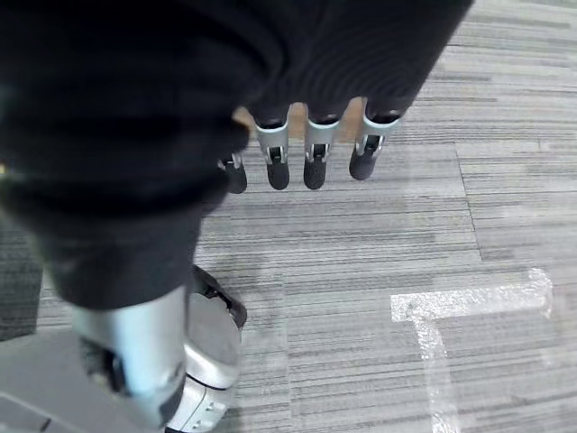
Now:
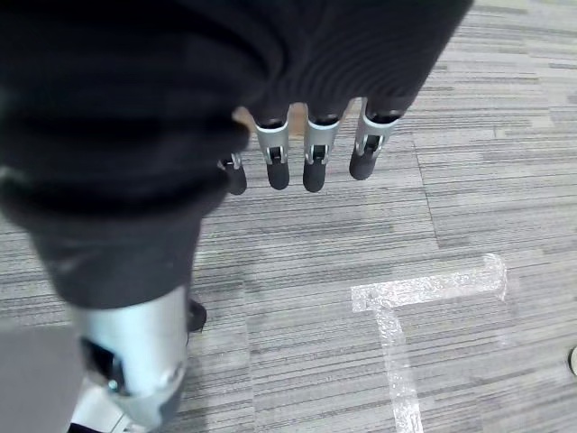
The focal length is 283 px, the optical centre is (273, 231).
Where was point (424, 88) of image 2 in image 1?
[466, 99]
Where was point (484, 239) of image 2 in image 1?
[529, 253]
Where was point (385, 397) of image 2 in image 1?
[424, 411]
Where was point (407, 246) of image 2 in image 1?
[449, 257]
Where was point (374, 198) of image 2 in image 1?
[415, 206]
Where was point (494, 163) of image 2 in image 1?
[539, 176]
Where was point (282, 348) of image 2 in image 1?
[320, 353]
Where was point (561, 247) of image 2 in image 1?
out of view
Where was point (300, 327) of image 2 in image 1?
[338, 333]
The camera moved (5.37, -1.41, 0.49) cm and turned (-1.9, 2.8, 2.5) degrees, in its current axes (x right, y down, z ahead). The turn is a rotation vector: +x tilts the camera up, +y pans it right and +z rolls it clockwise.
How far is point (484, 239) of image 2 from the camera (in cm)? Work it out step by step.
In image 1: (529, 253)
Lens distortion: small
With the camera's turn undone = (529, 253) rotated by (1.9, -2.8, -2.5) degrees = (505, 232)
Shift in x = 505 - 484 = 21 px
Pixels from centre = 505 - 273 = 232 px
Depth = (focal length × move right - pixels from centre × move ahead) / shift = (283 × 5.37 - 232 × 0.49) / 21 = (1519.71 - 113.68) / 21 = 1406.03 / 21 = 67.0 cm
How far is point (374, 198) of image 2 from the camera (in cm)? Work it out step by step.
In image 1: (415, 206)
Lens distortion: small
With the camera's turn undone = (415, 206) rotated by (1.9, -2.8, -2.5) degrees = (397, 191)
Shift in x = 397 - 374 = 23 px
Pixels from centre = 397 - 273 = 124 px
Depth = (focal length × move right - pixels from centre × move ahead) / shift = (283 × 5.37 - 124 × 0.49) / 23 = (1519.71 - 60.76) / 23 = 1458.95 / 23 = 63.4 cm
